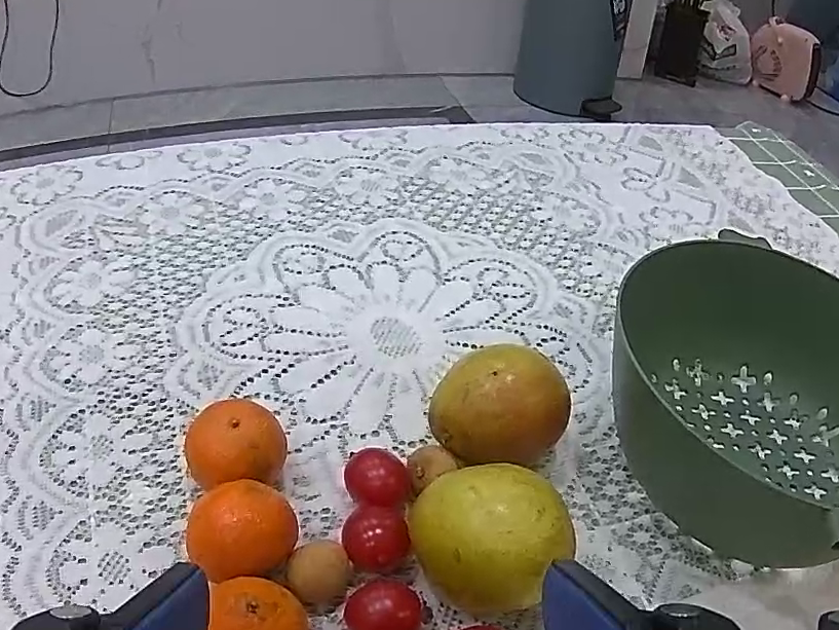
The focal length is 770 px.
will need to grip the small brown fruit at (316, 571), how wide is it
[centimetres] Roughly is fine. 3cm.
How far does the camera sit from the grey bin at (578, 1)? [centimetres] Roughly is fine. 152cm.
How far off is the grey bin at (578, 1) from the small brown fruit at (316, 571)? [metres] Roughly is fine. 1.61m.
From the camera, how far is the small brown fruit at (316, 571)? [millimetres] 310mm.
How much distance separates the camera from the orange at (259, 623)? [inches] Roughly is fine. 11in.
